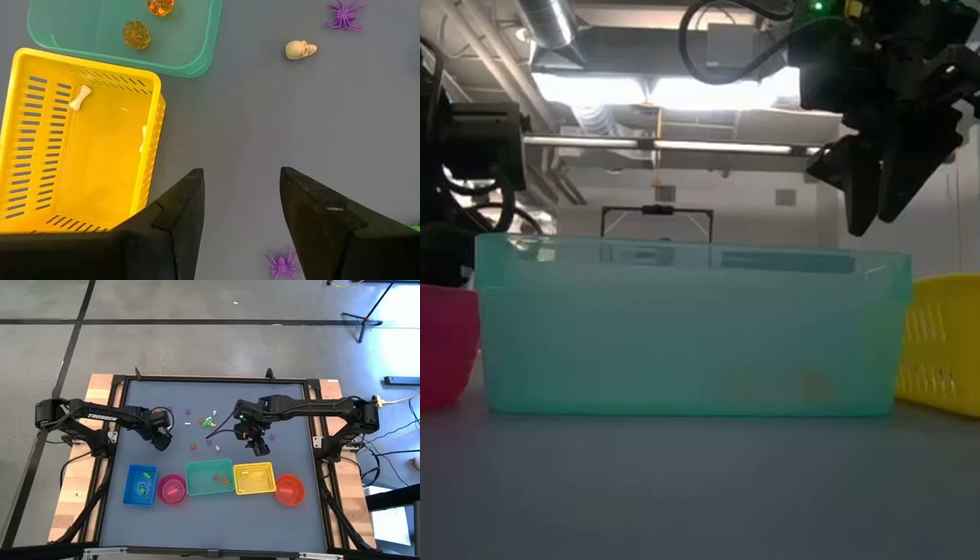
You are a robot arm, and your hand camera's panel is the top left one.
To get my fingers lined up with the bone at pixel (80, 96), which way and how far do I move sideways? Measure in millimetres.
Left by 135 millimetres.

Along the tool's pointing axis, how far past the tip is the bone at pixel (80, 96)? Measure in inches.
About 5.3 inches.

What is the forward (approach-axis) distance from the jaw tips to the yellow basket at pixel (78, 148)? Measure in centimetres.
About 12.6 centimetres.

